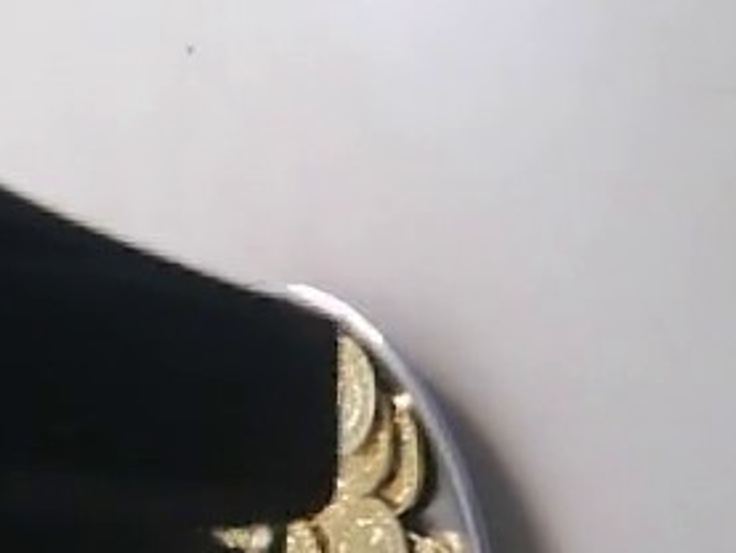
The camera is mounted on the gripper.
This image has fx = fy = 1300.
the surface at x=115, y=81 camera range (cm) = 51
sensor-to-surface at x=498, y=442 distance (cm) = 35
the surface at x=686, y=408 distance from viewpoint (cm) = 31
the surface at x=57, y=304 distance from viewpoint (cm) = 12
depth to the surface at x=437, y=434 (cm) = 34
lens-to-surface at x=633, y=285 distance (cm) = 32
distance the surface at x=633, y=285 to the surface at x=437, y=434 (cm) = 6
